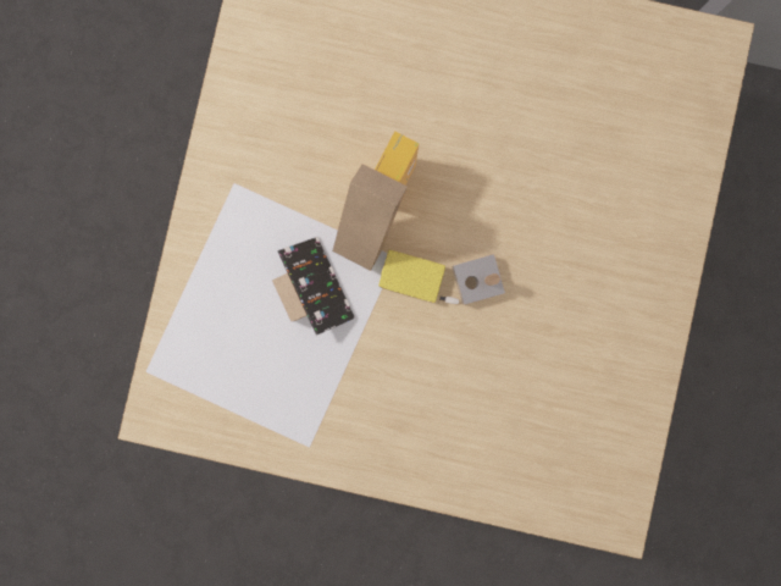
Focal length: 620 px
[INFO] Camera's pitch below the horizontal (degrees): 88
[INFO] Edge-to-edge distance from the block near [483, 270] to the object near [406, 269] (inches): 0.6
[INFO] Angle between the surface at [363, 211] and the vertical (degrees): 28
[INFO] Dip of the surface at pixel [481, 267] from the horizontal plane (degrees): 0
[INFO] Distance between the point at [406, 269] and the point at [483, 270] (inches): 5.8
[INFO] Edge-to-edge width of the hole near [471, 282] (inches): 1.1
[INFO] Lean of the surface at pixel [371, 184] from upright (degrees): 63
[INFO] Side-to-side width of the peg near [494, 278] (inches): 0.8
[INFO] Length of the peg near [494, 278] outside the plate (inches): 2.1
